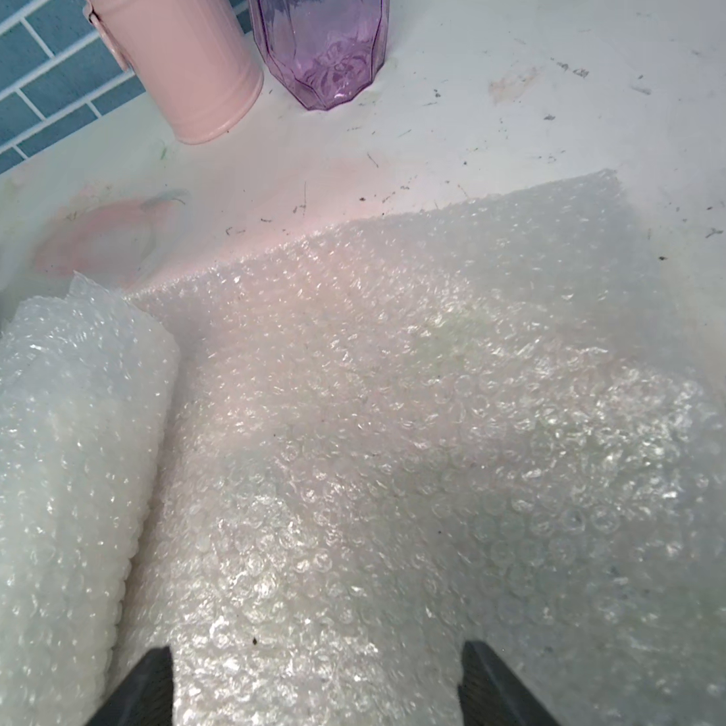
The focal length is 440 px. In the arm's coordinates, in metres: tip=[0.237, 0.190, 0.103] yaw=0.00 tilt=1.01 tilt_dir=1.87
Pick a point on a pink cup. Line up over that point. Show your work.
Pink cup: at (178, 42)
Going straight down, the gripper lands at: (407, 661)
Offset right in the image ≈ -0.114 m
Offset up in the image ≈ 0.369 m
Image right, in the arm's axes = (cos(yaw), sin(yaw)) = (cos(0.00), sin(0.00)) = (1.000, 0.000)
Image up, in the arm's axes = (-sin(yaw), cos(yaw)) = (0.000, 1.000)
Move = offset right · image right + offset up · image up = -0.114 · (1.000, 0.000) + 0.369 · (0.000, 1.000) = (-0.114, 0.369) m
New position = tip + move = (0.237, 0.190) + (-0.114, 0.369) = (0.123, 0.559) m
Distance to move = √((-0.114)² + 0.369²) = 0.386 m
Lined up already (within 0.02 m)? 0.386 ≥ 0.02, so no
